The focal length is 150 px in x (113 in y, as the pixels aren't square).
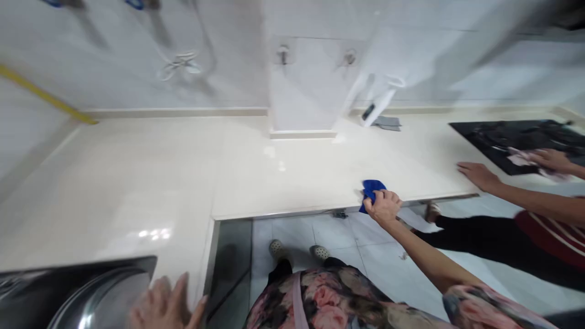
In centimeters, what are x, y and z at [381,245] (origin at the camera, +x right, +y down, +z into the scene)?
(67.3, 84.6, 118.6)

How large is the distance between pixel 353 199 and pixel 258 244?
0.960 metres

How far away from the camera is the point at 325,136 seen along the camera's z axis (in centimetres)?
65.9

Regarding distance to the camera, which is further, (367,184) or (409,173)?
(409,173)

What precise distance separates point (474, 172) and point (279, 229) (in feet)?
3.966

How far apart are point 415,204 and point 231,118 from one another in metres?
1.749

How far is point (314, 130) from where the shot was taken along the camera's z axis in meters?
0.627

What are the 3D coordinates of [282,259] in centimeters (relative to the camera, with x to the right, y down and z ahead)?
(-9.5, 83.0, 98.9)

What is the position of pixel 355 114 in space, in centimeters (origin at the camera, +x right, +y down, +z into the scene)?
(29.8, -33.6, 76.6)

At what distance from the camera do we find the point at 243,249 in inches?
40.43

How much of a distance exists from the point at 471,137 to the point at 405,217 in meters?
1.018

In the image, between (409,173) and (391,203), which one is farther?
(409,173)

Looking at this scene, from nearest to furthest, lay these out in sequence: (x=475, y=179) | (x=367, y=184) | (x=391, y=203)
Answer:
(x=391, y=203) → (x=367, y=184) → (x=475, y=179)

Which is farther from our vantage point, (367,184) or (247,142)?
(247,142)

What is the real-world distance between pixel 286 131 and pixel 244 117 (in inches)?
7.70

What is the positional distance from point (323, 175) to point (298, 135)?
248 mm

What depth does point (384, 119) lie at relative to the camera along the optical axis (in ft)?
2.524

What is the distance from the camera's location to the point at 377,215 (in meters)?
0.459

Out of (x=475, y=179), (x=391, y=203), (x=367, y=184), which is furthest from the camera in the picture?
(x=475, y=179)

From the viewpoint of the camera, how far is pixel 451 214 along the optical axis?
126.5 cm

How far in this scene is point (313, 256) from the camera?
1041mm

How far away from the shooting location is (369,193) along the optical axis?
0.502 m

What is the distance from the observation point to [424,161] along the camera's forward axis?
693 millimetres
